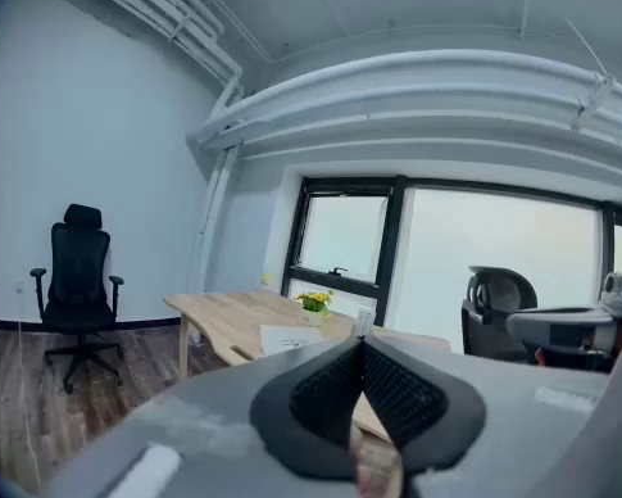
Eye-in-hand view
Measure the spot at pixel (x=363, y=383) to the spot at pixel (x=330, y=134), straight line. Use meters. roughly 1.58 m
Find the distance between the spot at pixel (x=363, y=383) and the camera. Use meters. roughly 0.10 m
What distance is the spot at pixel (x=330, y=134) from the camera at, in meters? roughly 1.34 m
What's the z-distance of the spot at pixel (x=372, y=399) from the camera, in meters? roughly 0.09 m
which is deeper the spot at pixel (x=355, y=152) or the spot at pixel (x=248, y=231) the spot at pixel (x=248, y=231)
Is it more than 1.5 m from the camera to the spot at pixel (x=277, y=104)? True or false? false
